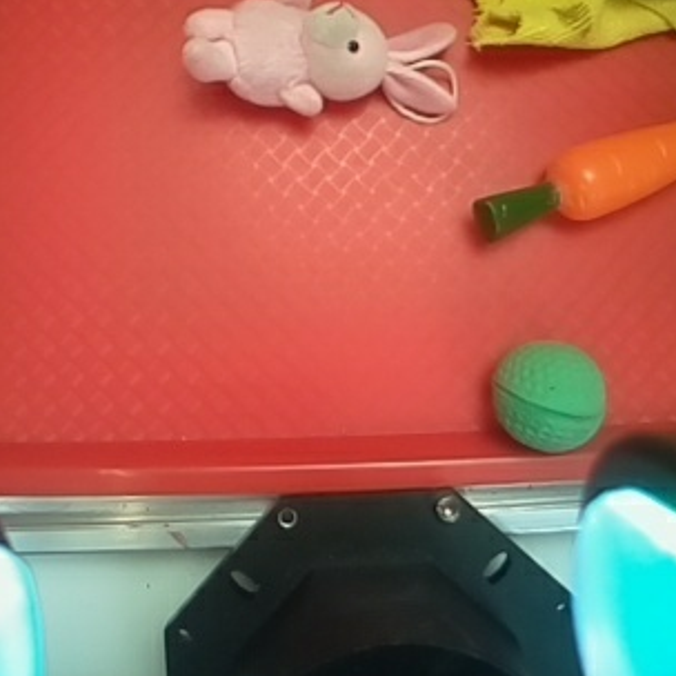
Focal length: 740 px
> Looking from the bottom of the picture upward, is the carrot seen later than the green ball?
A) no
B) yes
B
> If a grasp were aimed at the exact centre of this view, on which side of the gripper would the green ball be, left or right?
A) right
B) left
A
> If this image were a map with north pointing up, which of the carrot or the green ball would lie further north?
A) the carrot
B) the green ball
A
